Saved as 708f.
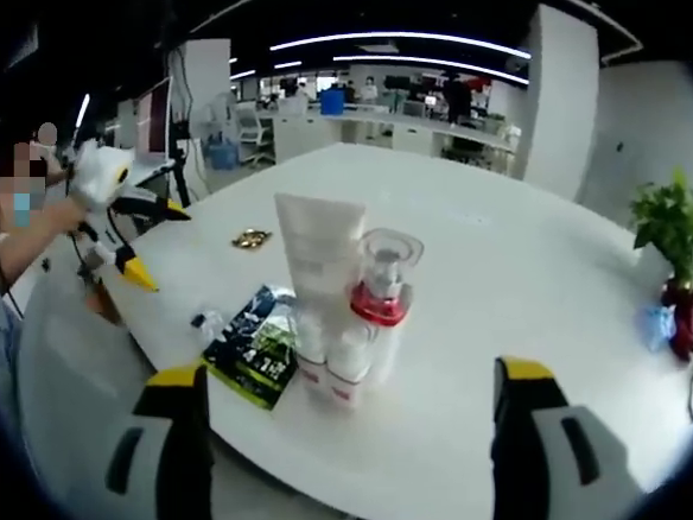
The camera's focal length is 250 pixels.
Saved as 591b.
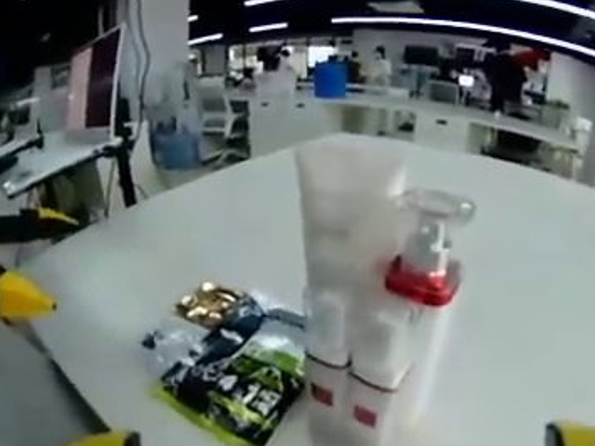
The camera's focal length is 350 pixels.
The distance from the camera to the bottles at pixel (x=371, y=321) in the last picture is 0.162 m.
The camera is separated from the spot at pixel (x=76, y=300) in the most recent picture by 0.378 m.
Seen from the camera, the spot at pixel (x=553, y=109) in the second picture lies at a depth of 2.881 m.
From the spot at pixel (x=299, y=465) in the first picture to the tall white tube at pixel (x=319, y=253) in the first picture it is 0.190 m.
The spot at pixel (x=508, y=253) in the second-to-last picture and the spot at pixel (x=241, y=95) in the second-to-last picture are 6.460 m apart.
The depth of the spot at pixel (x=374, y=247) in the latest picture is 0.183 m.
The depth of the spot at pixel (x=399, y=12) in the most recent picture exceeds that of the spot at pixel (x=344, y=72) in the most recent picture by 1.857 m.
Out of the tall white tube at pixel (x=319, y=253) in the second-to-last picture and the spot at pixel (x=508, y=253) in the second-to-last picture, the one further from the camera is the spot at pixel (x=508, y=253) in the second-to-last picture.
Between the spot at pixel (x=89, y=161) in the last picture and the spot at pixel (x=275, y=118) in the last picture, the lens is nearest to the spot at pixel (x=89, y=161) in the last picture.
